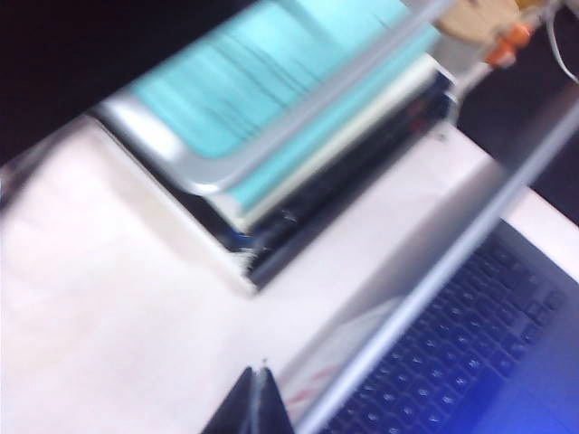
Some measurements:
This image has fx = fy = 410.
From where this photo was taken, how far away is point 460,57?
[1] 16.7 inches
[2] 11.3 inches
[1] 16.7 inches
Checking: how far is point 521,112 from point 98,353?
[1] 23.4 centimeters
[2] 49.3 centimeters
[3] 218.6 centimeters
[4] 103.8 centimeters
[2] 49.3 centimeters
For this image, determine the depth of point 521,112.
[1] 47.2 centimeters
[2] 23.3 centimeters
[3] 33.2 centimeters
[1] 47.2 centimeters
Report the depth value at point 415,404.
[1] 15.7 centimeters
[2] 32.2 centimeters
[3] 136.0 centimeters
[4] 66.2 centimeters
[2] 32.2 centimeters
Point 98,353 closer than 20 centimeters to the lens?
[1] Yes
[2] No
[2] No
